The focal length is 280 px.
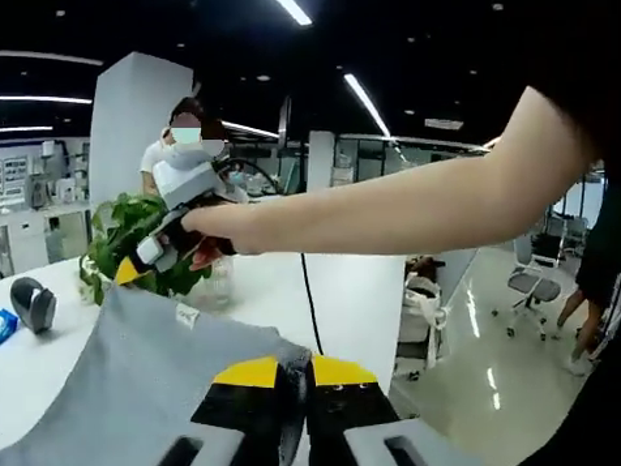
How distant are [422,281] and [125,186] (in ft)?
10.194

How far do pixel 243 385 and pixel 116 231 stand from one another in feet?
1.885

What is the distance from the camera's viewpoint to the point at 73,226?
9.994 feet

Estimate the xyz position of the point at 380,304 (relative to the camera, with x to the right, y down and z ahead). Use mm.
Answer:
(189, 194, 714)

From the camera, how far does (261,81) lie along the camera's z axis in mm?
3983

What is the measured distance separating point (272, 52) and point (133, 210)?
3481 millimetres

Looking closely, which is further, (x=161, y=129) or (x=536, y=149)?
(x=161, y=129)

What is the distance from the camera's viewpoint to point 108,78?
2581 millimetres

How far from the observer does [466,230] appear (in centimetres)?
19.1

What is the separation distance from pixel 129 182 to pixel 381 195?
10.800 ft

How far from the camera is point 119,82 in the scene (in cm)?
247.1

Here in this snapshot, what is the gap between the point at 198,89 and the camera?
3646mm

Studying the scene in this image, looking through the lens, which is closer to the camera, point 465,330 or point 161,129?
point 465,330

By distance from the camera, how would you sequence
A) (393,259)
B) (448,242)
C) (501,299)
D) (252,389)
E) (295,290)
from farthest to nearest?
(501,299) > (393,259) > (295,290) > (448,242) > (252,389)

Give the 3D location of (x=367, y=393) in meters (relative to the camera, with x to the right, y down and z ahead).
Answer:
(0.019, 0.052, 0.078)

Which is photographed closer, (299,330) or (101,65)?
(299,330)

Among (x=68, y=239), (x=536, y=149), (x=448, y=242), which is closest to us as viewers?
(x=536, y=149)

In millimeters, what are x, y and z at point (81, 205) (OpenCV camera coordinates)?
(-2504, -293, 2242)

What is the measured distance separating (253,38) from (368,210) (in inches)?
137.35

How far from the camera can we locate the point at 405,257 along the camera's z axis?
1158 millimetres

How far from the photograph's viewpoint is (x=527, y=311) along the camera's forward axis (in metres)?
2.109

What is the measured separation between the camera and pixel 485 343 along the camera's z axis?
172.7 cm

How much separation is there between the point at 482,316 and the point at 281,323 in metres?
2.348
